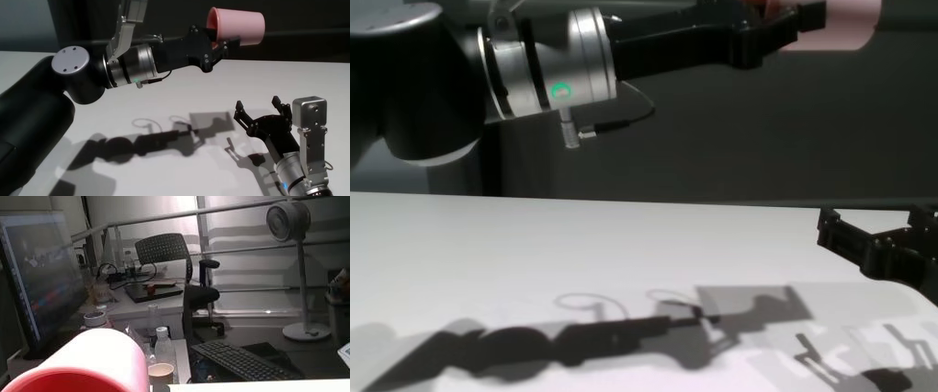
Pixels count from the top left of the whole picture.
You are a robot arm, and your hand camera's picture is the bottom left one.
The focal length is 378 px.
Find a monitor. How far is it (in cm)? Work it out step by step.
Location: (37, 276)
Edge pixels: (23, 211), (60, 327)
Size in the image = √((60 − 23)² + (327 − 211)²) = 122 px
Physical size ≈ 36.3 cm
Depth = focal length × physical size / size in the image = 378 × 36.3 / 122 = 112.5 cm
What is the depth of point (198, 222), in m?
2.921
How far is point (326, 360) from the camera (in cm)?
231.0
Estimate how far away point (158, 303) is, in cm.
150.3
